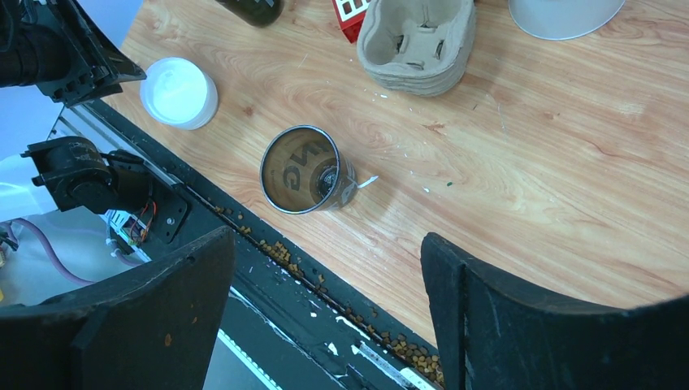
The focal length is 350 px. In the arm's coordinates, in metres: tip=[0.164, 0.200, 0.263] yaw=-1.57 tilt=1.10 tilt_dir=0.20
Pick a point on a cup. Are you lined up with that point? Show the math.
Cup: at (307, 172)
Where the gripper would land, going straight down: (424, 247)
Gap right in the image ≈ -0.125 m
Gap up in the image ≈ 0.088 m
Image right, in the arm's axes = (cos(yaw), sin(yaw)) = (cos(-1.57), sin(-1.57)) = (0.001, -1.000)
Image up, in the arm's axes = (-sin(yaw), cos(yaw)) = (1.000, 0.001)
Move = gap right × image right + gap up × image up = -0.125 × (0.001, -1.000) + 0.088 × (1.000, 0.001) = (0.088, 0.125) m
Target = tip + move = (0.164, 0.200) + (0.088, 0.125) = (0.252, 0.325) m
Length of the move = √(0.088² + 0.125²) = 0.153 m
Lined up (within 0.02 m)? 0.153 ≥ 0.02, so no
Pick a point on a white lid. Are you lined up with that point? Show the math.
White lid: at (175, 91)
Where the gripper would land, going straight down: (424, 247)
Gap right in the image ≈ -0.324 m
Gap up in the image ≈ 0.221 m
Image right, in the arm's axes = (cos(yaw), sin(yaw)) = (cos(-1.57), sin(-1.57)) = (0.001, -1.000)
Image up, in the arm's axes = (-sin(yaw), cos(yaw)) = (1.000, 0.001)
Move = gap right × image right + gap up × image up = -0.324 × (0.001, -1.000) + 0.221 × (1.000, 0.001) = (0.221, 0.324) m
Target = tip + move = (0.164, 0.200) + (0.221, 0.324) = (0.385, 0.524) m
Length of the move = √(0.221² + 0.324²) = 0.392 m
Lined up (within 0.02 m)? 0.392 ≥ 0.02, so no
